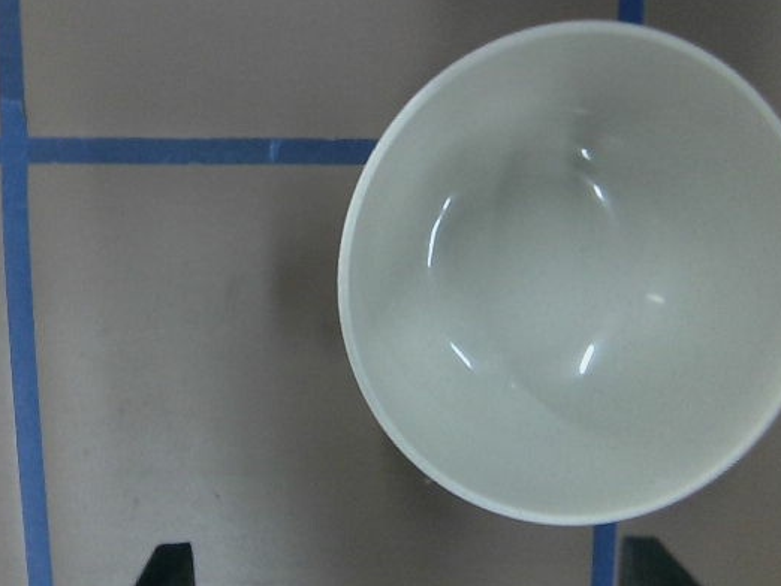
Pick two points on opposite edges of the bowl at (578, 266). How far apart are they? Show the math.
Real span ≈ 15.4 cm
Edges: (579, 23), (579, 523)
Span in pixels = 523 - 23 = 500 px
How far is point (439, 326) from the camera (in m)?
0.271
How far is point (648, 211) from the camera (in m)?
0.256
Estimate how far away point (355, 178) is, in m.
0.269
